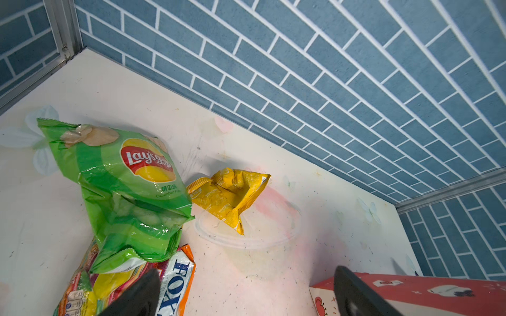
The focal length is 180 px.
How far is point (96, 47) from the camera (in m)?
0.389
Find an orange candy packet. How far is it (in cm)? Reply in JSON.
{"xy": [173, 282], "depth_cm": 22.5}
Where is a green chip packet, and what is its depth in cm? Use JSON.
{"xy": [131, 196], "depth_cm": 20.9}
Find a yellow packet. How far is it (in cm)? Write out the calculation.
Pixel: (229, 196)
Edges: (199, 178), (252, 203)
Apparent span = √((252 - 199)² + (203 - 178)²) = 59 px
True span ≈ 10.8 cm
Depth = focal length · true span / apparent span = 180 · 10.8 / 59 = 32.9 cm
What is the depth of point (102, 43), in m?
0.381
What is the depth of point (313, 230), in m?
0.448
